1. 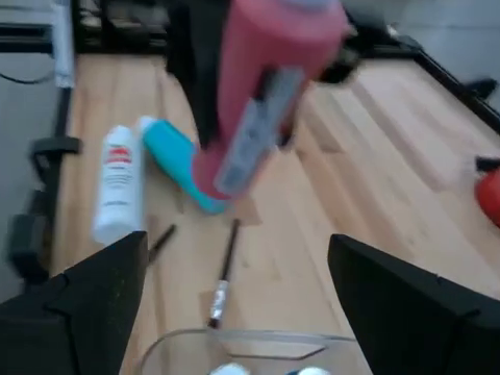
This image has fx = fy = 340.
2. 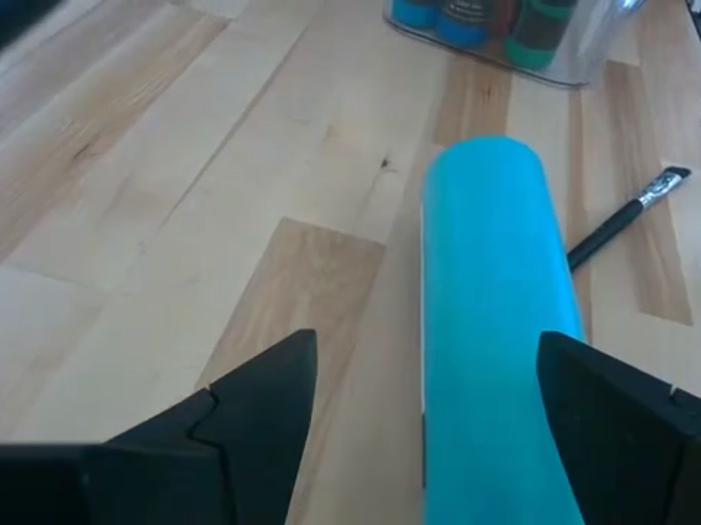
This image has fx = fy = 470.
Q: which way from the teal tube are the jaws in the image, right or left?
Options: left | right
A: left
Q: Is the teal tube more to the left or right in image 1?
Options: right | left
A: left
